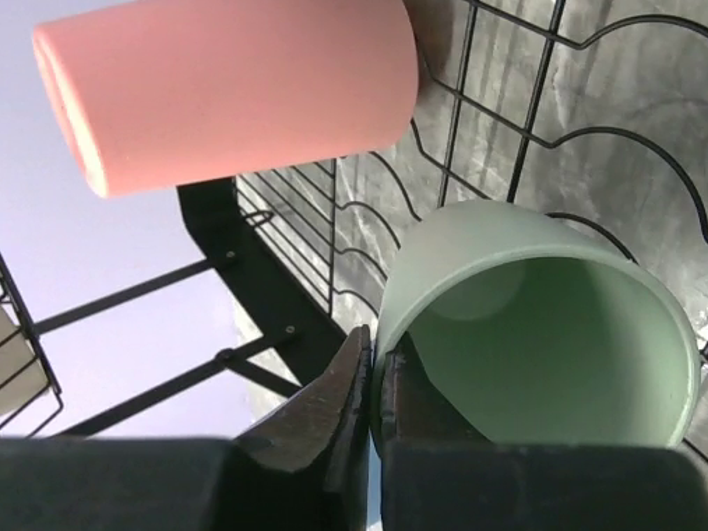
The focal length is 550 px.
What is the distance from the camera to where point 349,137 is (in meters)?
0.237

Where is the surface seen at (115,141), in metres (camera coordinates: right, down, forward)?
(-0.078, -0.040, 0.186)

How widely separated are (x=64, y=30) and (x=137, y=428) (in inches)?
26.50

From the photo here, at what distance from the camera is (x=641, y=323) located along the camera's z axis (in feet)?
0.469

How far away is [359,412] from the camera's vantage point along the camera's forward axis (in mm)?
96

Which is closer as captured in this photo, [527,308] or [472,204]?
[472,204]

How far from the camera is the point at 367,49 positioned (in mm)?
218

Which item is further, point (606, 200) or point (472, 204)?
point (606, 200)

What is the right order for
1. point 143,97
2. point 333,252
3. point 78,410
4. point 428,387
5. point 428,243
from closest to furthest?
1. point 428,387
2. point 428,243
3. point 143,97
4. point 333,252
5. point 78,410

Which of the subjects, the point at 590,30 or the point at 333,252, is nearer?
the point at 590,30

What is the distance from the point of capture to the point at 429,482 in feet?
0.103

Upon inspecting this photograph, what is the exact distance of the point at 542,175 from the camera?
22.6 cm

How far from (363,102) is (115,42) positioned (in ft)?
0.299

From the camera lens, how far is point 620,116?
189mm

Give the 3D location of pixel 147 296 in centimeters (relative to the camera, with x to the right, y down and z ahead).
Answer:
(-23.5, 3.6, 64.7)

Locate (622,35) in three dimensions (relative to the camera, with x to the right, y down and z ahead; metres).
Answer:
(0.091, -0.078, 0.179)

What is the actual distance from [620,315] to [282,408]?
10.8cm

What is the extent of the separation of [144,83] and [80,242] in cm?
42.8

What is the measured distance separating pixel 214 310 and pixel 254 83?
0.552 meters

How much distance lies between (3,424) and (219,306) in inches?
16.97

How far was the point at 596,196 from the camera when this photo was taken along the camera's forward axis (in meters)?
0.207

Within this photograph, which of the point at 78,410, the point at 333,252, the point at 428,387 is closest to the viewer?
the point at 428,387

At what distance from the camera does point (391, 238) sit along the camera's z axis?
34.5 centimetres
